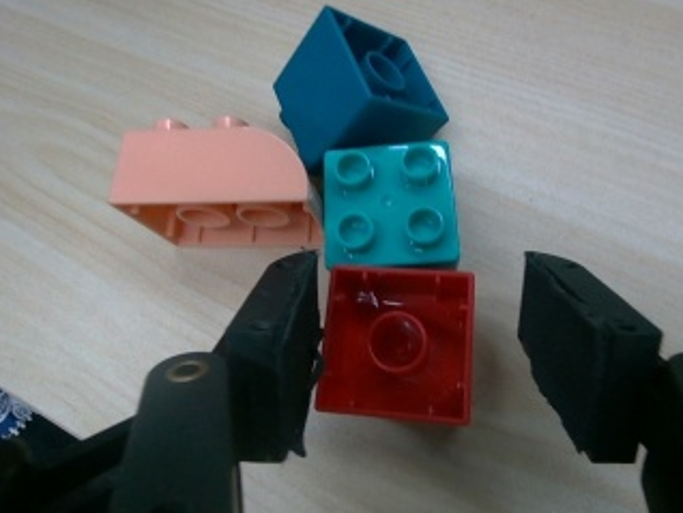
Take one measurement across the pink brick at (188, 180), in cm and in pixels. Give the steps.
Real size ≈ 4.7 cm
Edges: (112, 179), (308, 183)
Size in the image = √((308 − 112)² + (183 − 179)²) = 196 px
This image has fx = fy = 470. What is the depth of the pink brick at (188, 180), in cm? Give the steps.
Distance = focal length × real size ÷ size in the image = 470 × 4.7 ÷ 196 = 11.3 cm
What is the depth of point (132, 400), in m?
0.123
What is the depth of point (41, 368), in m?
0.128
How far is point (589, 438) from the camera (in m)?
0.072
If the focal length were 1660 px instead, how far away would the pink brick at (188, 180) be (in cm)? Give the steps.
Distance = focal length × real size ÷ size in the image = 1660 × 4.7 ÷ 196 = 39.8 cm
